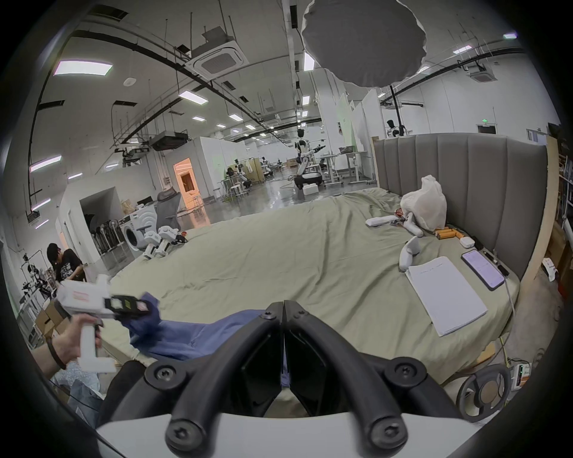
Need depth of the shirt seen at <192, 337> from the camera.

1.1 ft.

Estimate the camera's range to pixel <226, 222>.

4.1 ft.

What's the camera's distance to the white bag seen at <424, 207>?

1.5 ft.

What depth does the camera see pixel <231, 323> at?

1.2 ft.

